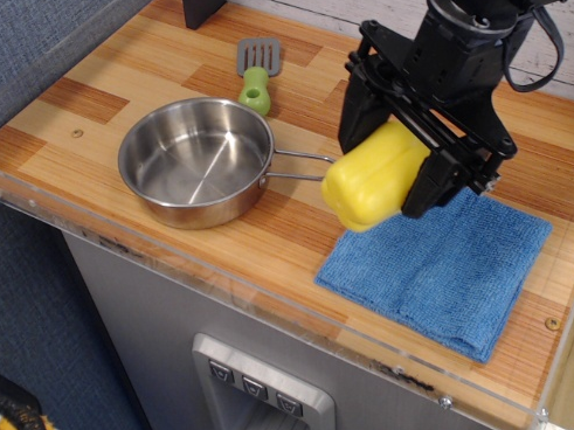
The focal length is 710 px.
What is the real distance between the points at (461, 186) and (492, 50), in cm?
7.3
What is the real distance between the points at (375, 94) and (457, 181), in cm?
6.0
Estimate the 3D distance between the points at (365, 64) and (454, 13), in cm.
7.1
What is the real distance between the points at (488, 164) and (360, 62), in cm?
8.3
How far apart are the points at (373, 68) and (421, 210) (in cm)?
7.5
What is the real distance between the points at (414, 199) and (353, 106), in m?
0.06
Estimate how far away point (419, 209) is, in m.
0.35
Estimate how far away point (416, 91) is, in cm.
32.8
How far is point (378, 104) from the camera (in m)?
0.38
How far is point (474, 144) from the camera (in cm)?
32.9
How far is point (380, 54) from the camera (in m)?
0.36
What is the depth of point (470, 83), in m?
0.33
